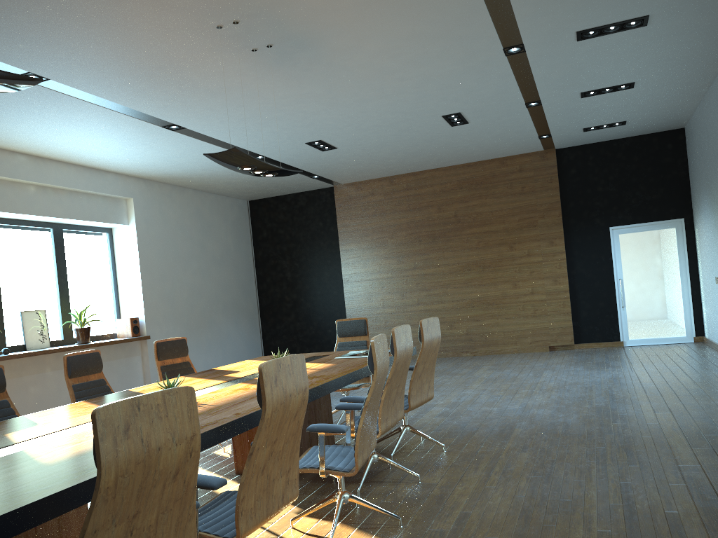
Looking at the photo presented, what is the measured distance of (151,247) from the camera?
1063cm

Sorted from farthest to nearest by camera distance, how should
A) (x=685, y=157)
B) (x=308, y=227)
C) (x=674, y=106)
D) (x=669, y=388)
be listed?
(x=308, y=227) > (x=685, y=157) > (x=674, y=106) > (x=669, y=388)

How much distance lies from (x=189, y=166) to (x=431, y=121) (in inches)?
156

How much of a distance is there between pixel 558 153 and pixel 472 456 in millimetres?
8066

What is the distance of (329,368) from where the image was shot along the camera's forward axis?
5098mm

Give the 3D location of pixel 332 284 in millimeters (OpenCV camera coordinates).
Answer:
(-556, -288, 13126)

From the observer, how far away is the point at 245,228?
1360cm

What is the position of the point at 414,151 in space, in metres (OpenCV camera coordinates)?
(0.93, -2.47, 10.52)

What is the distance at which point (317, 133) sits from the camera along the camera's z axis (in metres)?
8.78

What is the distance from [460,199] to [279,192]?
384cm

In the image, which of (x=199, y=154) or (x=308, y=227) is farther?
(x=308, y=227)

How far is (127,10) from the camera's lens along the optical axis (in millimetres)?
4752

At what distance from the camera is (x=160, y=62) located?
19.0 feet

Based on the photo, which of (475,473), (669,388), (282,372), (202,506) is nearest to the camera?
(282,372)

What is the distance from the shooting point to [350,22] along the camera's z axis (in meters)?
5.33

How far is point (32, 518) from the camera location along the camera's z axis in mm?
2006

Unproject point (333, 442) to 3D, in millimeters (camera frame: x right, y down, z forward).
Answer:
(-239, 1354, 5808)

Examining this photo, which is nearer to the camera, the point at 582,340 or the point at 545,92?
the point at 545,92

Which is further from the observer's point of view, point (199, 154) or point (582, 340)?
point (582, 340)

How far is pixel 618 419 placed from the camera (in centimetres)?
570

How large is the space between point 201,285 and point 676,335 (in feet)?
28.5

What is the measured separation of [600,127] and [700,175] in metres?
1.69

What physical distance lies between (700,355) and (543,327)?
288cm
